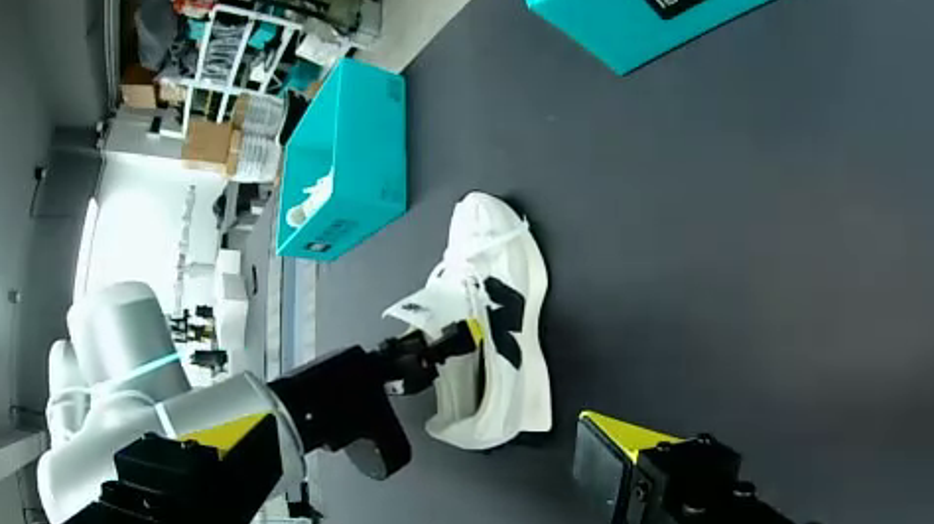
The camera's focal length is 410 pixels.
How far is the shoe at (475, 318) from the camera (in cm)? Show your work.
True size ≈ 22.3 cm
Endpoints: (447, 239), (517, 434)
Size in the image = √((517 − 447)² + (434 − 239)²) = 207 px
Distance = focal length × true size / size in the image = 410 × 22.3 / 207 = 44.2 cm
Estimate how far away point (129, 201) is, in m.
3.932
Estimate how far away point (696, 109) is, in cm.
29.4
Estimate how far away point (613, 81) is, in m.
0.371
